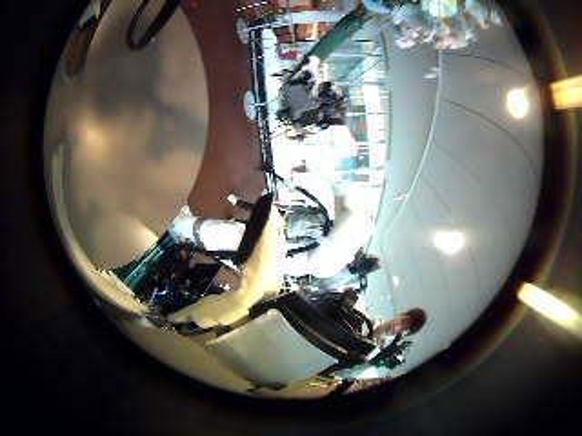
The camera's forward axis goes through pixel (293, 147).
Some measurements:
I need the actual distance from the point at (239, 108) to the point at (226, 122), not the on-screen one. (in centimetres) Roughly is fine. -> 52 centimetres
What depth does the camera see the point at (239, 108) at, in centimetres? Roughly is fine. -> 235 centimetres
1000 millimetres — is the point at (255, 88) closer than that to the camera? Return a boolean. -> false
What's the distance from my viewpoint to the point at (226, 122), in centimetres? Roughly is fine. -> 195 centimetres
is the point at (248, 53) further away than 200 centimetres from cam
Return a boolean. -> true
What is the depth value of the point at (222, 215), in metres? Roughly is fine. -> 1.65 metres
